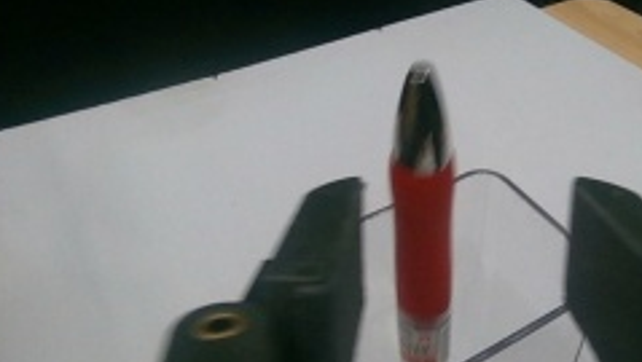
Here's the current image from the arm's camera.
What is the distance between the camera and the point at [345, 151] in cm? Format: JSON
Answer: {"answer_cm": 33.4}
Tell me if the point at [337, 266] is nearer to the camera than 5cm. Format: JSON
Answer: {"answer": false}
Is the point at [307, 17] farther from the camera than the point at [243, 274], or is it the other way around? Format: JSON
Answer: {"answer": "point at [307, 17]"}
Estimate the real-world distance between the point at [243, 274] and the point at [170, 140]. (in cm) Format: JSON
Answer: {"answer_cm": 11.8}
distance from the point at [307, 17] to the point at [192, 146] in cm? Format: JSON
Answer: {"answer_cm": 70.8}
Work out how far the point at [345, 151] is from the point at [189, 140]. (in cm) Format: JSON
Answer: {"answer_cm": 9.2}
